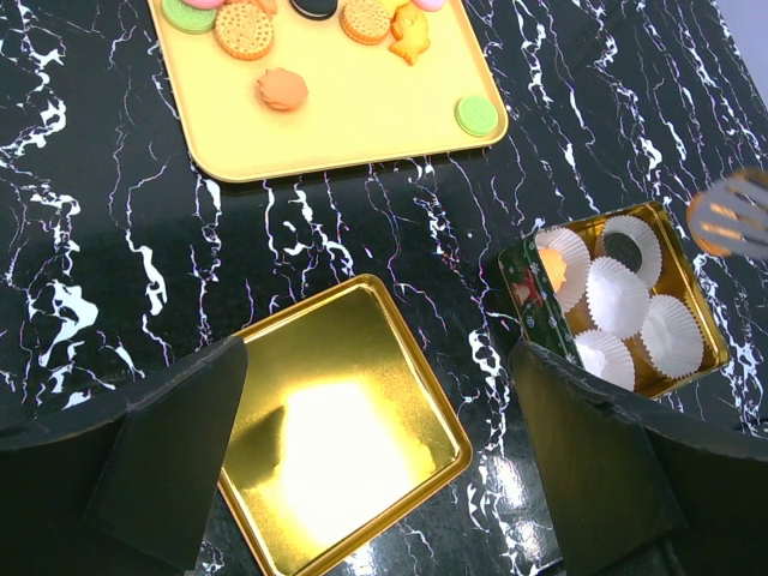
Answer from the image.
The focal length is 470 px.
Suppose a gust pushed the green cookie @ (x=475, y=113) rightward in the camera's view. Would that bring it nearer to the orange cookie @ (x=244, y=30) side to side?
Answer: no
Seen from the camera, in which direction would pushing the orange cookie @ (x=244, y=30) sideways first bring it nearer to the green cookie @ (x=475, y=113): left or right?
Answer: right
